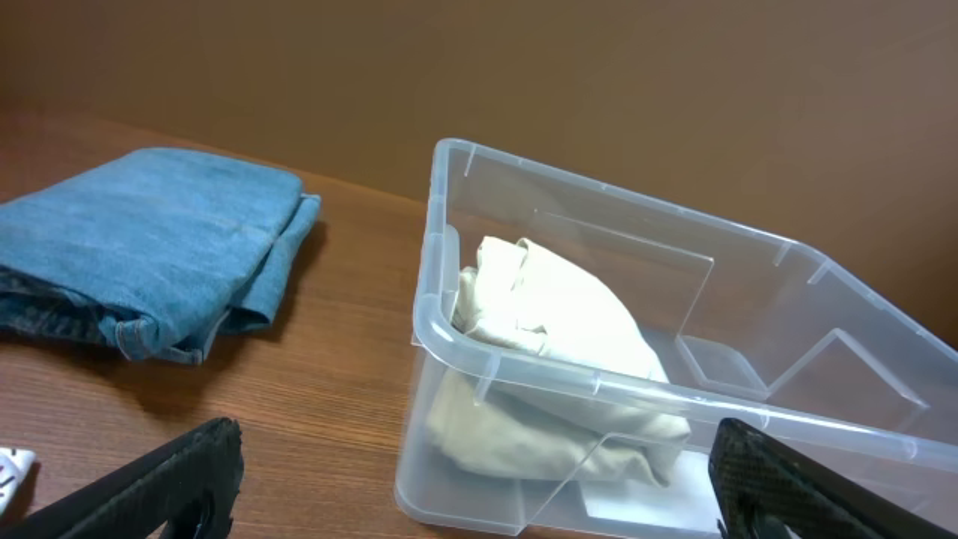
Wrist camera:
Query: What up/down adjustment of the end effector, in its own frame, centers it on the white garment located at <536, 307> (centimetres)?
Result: Down by 10.0 centimetres
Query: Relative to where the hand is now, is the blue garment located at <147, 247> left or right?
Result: Left
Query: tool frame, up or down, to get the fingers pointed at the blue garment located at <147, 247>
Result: Down
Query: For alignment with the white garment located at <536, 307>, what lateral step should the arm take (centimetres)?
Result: Right by 3.9 centimetres
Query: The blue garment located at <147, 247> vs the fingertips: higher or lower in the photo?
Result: Higher
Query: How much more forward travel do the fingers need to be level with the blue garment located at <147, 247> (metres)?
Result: 0.211 metres
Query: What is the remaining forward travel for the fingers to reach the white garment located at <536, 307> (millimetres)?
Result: 222 millimetres
